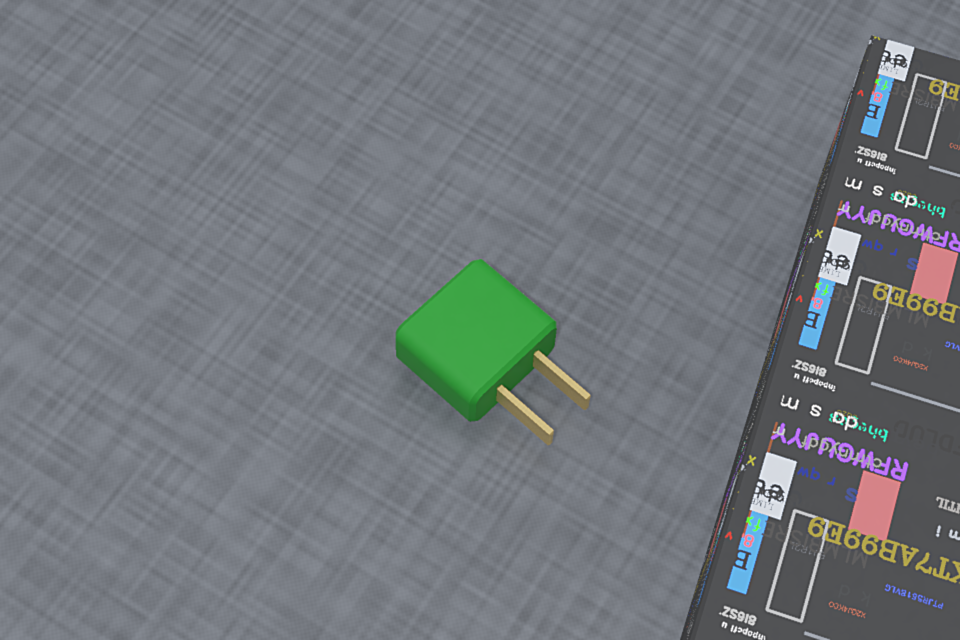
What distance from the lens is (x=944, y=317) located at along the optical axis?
0.355 meters

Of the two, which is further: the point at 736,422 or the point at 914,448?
the point at 736,422

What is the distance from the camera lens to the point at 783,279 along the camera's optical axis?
1.404ft

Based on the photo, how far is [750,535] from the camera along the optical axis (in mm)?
332

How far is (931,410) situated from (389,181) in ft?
0.518

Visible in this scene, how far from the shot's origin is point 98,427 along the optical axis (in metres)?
0.405

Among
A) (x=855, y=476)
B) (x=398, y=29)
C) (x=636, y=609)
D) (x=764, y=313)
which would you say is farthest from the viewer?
(x=398, y=29)

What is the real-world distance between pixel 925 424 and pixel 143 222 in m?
0.201

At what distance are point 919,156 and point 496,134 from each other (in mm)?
118

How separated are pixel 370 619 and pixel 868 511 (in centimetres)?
11.7

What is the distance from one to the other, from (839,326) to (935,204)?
0.126 ft

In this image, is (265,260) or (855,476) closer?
(855,476)

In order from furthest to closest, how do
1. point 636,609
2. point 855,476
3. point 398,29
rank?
point 398,29
point 636,609
point 855,476

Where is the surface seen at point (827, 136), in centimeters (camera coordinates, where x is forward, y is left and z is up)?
(44.8, -9.1, 4.8)

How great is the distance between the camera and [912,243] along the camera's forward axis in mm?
363

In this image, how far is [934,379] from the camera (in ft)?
1.143

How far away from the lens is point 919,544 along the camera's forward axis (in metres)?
0.332

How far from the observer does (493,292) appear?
0.407 m

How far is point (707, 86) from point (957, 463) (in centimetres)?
15.1

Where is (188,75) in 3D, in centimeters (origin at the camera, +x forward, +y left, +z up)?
(45.3, 7.8, 6.5)

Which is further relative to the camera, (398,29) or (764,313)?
(398,29)

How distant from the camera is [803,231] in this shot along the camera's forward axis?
43.3cm

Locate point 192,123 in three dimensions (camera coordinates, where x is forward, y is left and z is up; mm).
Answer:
(446, 75, 51)
